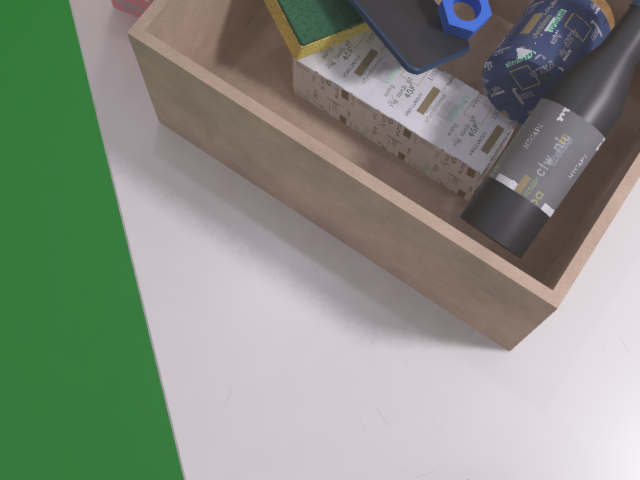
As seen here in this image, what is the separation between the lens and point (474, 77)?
0.923 meters

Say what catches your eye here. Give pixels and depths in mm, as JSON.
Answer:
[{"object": "jar", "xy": [542, 51], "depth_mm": 763}, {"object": "nut", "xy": [461, 26], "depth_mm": 785}]

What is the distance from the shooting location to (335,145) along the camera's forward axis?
2.948ft

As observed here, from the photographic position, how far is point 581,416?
0.826m

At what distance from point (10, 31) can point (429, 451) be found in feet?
4.556

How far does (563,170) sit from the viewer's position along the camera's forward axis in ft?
2.365

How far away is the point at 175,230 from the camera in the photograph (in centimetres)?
87.3

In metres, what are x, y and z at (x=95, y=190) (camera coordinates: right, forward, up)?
(-0.423, 1.745, 0.093)

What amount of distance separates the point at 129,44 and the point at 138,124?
0.089 m

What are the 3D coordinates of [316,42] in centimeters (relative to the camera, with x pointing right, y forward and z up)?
(-0.3, 82.1, 17.5)

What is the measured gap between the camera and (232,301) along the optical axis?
85.3cm

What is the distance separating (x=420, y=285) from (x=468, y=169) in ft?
0.369

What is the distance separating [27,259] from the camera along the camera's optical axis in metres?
1.703

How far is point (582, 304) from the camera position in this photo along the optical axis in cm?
85.7

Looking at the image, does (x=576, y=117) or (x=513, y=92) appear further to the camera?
(x=513, y=92)

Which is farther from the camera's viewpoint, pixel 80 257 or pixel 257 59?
pixel 80 257

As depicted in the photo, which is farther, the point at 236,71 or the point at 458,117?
the point at 236,71

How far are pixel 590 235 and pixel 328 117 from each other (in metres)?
0.309
